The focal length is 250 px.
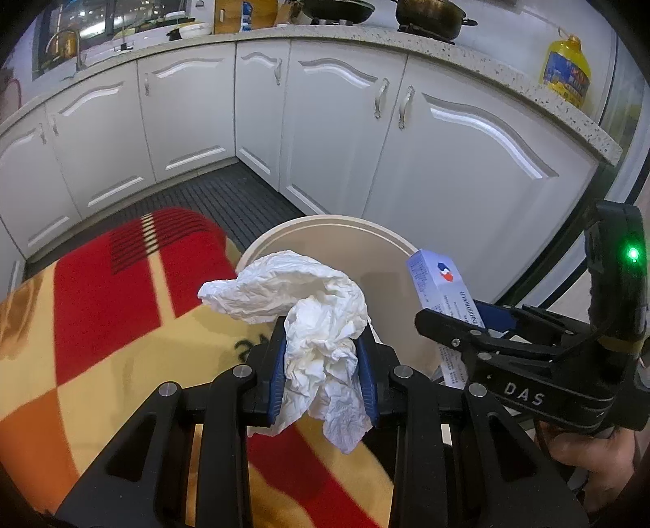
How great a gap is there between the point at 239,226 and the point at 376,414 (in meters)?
0.988

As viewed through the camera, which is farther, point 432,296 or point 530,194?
point 530,194

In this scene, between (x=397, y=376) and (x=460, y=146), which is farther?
(x=460, y=146)

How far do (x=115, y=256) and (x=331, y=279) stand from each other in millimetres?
219

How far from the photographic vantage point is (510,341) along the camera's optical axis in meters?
0.102

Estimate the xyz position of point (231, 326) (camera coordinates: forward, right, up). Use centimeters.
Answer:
(16.5, -6.4, -4.3)

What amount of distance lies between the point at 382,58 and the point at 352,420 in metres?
0.650

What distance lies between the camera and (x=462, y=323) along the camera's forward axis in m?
0.130

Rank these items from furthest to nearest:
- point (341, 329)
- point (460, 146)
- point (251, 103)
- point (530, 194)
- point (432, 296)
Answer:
point (251, 103)
point (460, 146)
point (530, 194)
point (432, 296)
point (341, 329)

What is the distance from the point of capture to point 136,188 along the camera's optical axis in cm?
95.4

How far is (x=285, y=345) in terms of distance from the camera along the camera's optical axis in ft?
0.315

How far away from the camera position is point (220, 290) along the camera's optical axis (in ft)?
0.393

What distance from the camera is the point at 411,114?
1.503ft

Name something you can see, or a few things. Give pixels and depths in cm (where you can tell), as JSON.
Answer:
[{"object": "box", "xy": [439, 284], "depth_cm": 16.3}, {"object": "yellow oil bottle", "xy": [566, 68]}, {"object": "cream round bin", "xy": [336, 226], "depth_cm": 37.0}, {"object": "crumpled white tissue", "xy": [308, 308], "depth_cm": 10.7}, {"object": "dark ribbed floor mat", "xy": [228, 199], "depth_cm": 107.4}]

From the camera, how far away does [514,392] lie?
0.075 metres

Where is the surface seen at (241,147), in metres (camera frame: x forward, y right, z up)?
(1.167, -0.424, 0.625)

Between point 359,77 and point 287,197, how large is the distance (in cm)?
60.3

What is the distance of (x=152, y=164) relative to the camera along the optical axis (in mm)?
946
